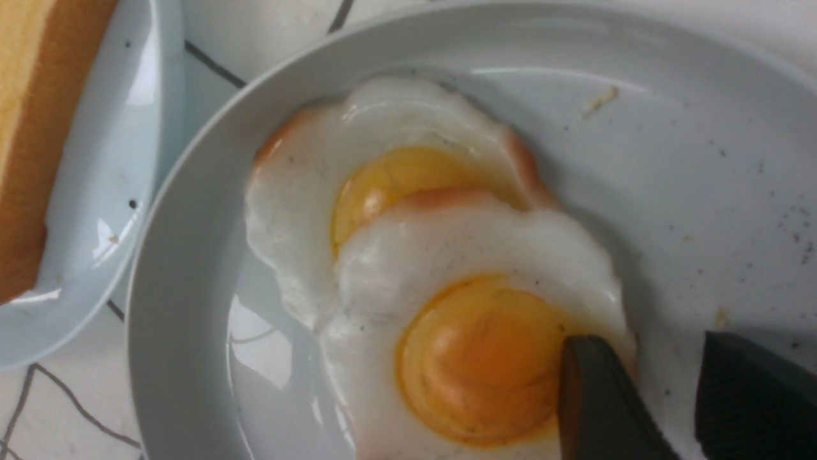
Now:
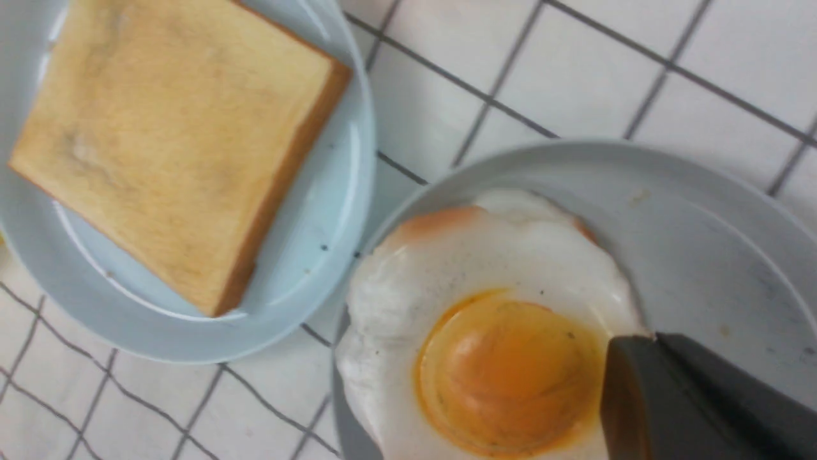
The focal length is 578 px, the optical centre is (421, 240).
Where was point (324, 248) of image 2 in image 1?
[132, 204]
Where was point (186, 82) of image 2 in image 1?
out of view
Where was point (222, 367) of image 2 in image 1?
[33, 365]
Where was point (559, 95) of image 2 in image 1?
out of view
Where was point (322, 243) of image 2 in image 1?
[129, 197]
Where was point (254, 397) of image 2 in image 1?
[74, 405]
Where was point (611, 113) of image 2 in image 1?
out of view
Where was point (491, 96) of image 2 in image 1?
out of view
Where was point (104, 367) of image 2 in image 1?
out of view
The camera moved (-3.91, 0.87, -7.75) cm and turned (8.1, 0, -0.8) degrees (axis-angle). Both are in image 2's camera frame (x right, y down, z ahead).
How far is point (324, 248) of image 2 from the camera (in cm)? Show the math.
In image 1: (132, 204)
Lens distortion: small
With the camera's turn undone = (132, 204) rotated by (-8.1, 0, 0.8) degrees = (132, 282)
Disparity in x = 132 - 324 = -192 px
Pixels from centre = 132 - 421 = -289 px
Depth = (focal length × move right - pixels from centre × move ahead) / disparity = (578 × (-3.91) - (-289) × (-7.75)) / (-192) = (-2259.98 - 2239.75) / (-192) = -4499.73 / (-192) = 23.4 cm
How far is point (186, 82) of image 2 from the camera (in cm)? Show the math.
In image 1: out of view, so can't triangulate
Estimated depth ≈ 22.5 cm
